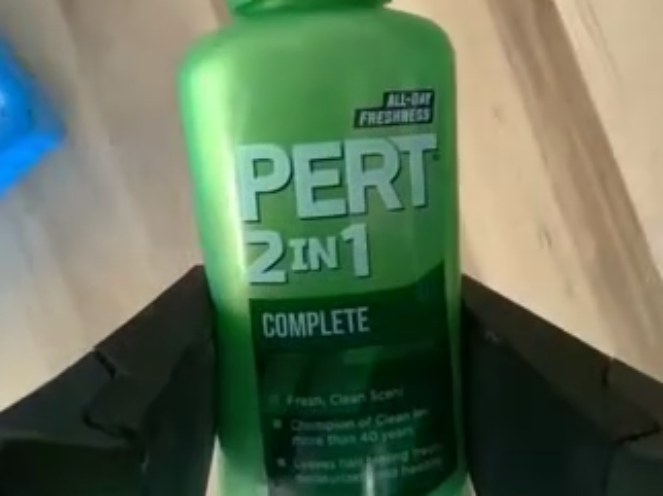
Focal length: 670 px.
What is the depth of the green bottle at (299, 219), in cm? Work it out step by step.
Real span ≈ 3.3 cm
Edges: (200, 224), (456, 212)
Span in pixels = √((456 - 200)² + (224 - 212)²) = 256 px
Depth = focal length · real span / span in pixels = 670 · 3.3 / 256 = 8.6 cm
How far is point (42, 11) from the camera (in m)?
0.204
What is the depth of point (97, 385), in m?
0.068
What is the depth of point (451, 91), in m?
0.086
